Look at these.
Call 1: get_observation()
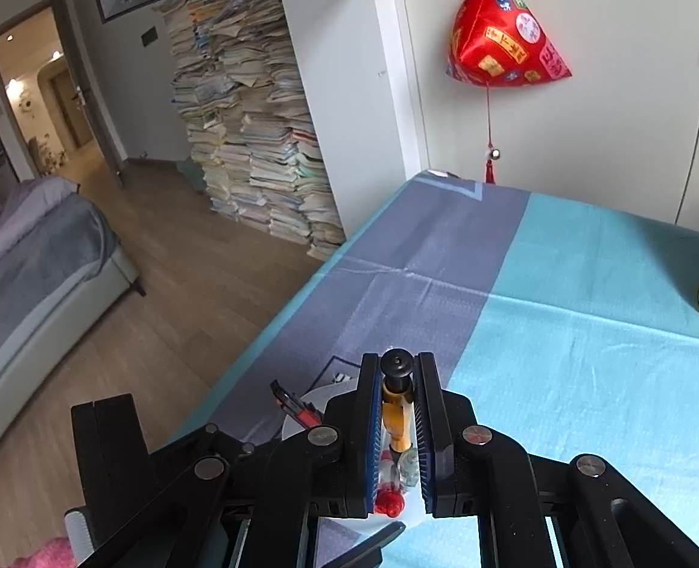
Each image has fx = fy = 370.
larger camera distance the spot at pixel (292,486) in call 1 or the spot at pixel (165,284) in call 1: spot at pixel (165,284) in call 1
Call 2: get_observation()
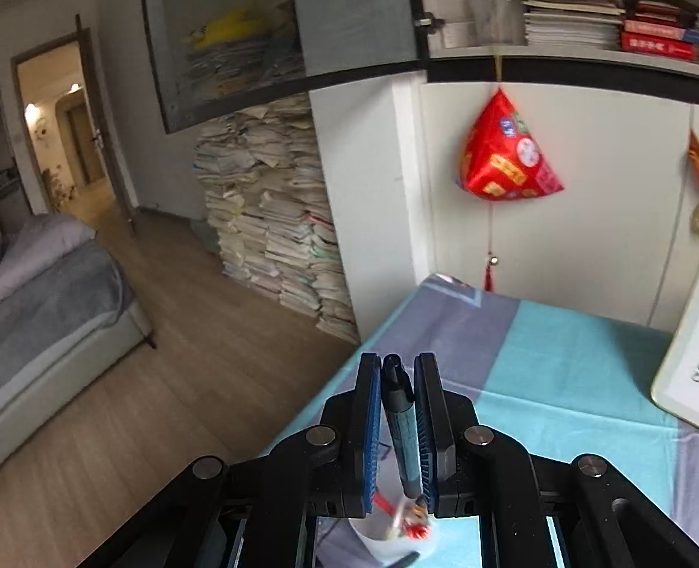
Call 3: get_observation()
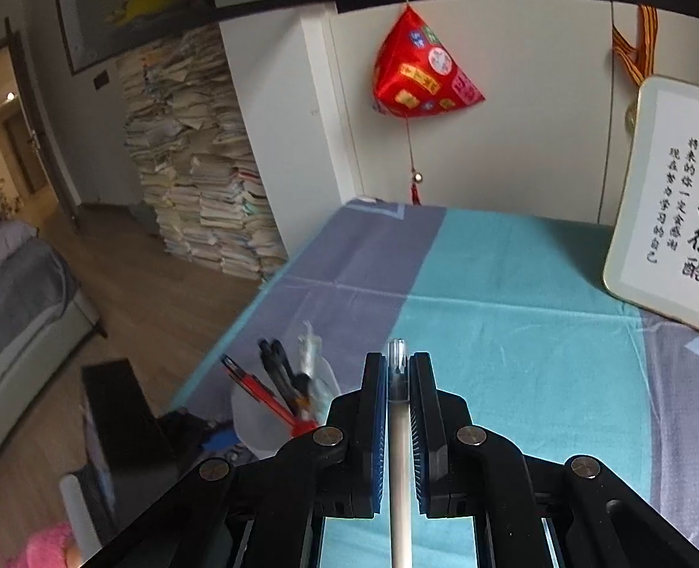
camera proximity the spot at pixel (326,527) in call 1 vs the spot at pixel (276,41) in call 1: spot at pixel (326,527) in call 1
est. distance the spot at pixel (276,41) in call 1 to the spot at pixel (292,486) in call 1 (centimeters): 97.5
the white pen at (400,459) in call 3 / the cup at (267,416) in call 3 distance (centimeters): 13.7
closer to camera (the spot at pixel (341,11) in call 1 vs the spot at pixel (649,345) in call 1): spot at pixel (649,345) in call 1
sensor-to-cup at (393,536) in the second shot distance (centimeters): 21.6
